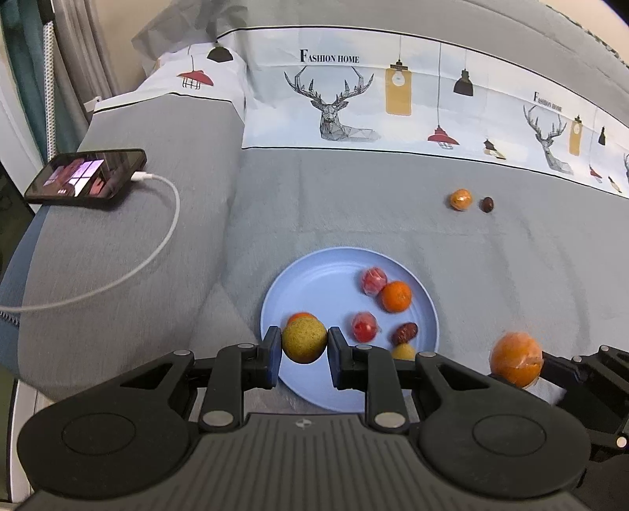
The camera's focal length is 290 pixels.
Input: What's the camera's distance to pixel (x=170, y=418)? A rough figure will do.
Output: 2 inches
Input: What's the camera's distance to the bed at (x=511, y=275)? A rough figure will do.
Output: 14 inches
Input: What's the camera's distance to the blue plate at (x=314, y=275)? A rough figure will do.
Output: 14 inches
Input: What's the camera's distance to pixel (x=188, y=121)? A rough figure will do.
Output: 13 inches
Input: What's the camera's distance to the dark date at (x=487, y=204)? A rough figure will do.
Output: 17 inches
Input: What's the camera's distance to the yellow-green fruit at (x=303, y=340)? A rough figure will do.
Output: 5 inches
